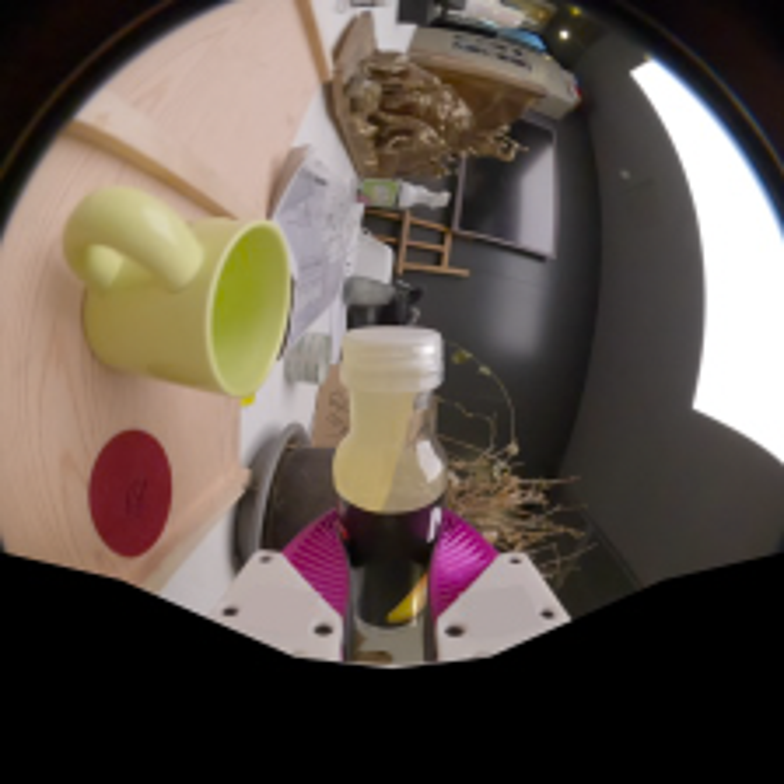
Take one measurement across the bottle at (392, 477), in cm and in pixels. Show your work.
Physical span ≈ 4.1 cm
Opposite edges: (334, 477), (446, 477)
Apparent span = 446 − 334 = 112 px
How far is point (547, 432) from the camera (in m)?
2.613
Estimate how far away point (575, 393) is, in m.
2.524
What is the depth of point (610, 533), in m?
1.718
